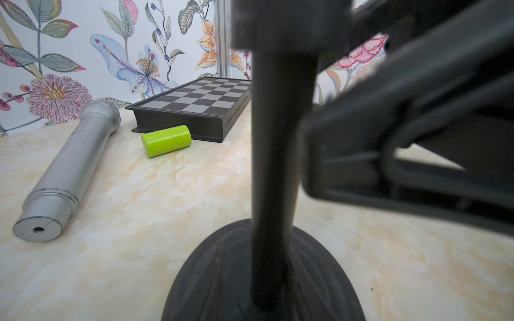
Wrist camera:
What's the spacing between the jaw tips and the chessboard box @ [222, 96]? 32.9 cm
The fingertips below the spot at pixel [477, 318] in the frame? no
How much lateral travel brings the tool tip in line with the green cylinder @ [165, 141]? left: 11.6 cm
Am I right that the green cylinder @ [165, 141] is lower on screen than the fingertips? no
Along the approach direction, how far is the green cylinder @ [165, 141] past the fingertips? 15.6 cm
